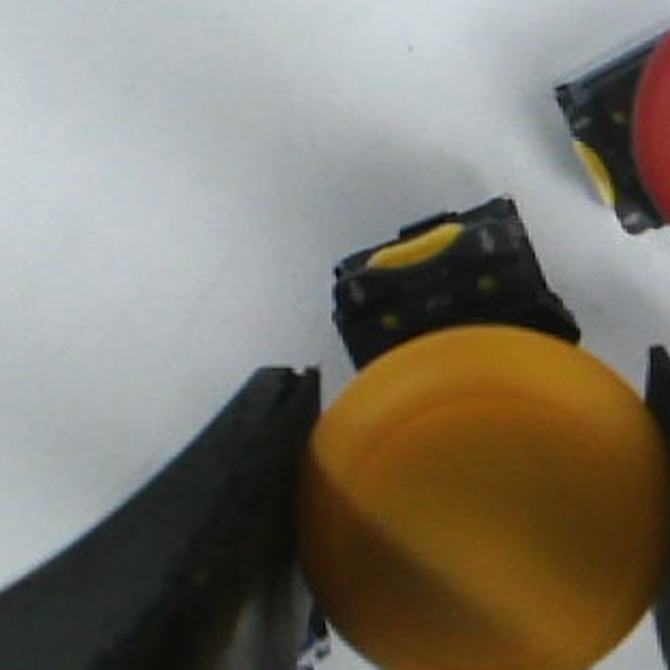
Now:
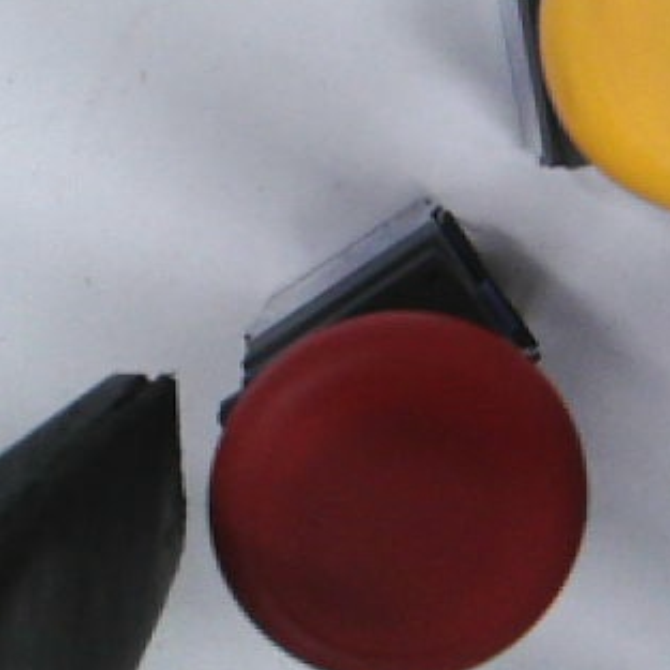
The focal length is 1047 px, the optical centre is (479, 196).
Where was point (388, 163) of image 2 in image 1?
out of view
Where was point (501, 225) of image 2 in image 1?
out of view
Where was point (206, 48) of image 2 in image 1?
out of view
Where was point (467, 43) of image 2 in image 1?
out of view
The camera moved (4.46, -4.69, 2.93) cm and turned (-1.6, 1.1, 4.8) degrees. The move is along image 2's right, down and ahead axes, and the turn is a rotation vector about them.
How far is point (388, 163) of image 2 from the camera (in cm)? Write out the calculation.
Match in image 1: out of view, so can't triangulate
Depth by eye ≈ 17.6 cm
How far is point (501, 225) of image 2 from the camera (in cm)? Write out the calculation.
Match in image 1: out of view, so can't triangulate
Depth by eye ≈ 18.0 cm
